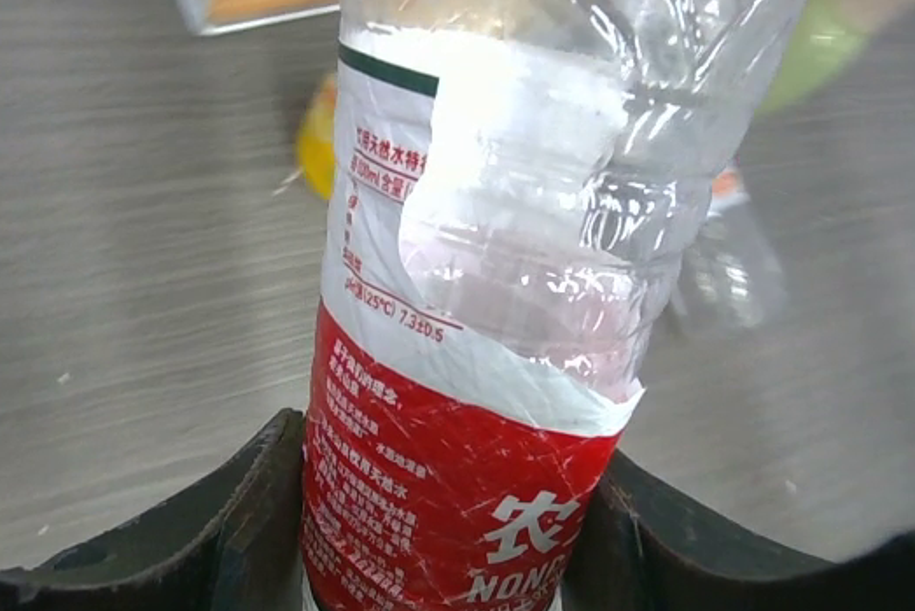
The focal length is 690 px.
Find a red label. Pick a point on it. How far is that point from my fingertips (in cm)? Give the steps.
Where the fingertips would meet: at (432, 420), depth ≈ 14.9 cm
Red label: at (448, 506), depth ≈ 9.0 cm
Ahead = object depth − fingertip depth = 9.0 − 14.9 = -5.9 cm
Right of the fingertips ≈ 0.3 cm
Down from the fingertips ≈ 0.4 cm
Distance = √(ahead² + right² + down²) = √((-5.9)² + 0.3² + 0.4²) = 5.9 cm
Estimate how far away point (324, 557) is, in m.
0.11
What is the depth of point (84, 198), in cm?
35.0
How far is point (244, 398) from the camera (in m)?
0.37
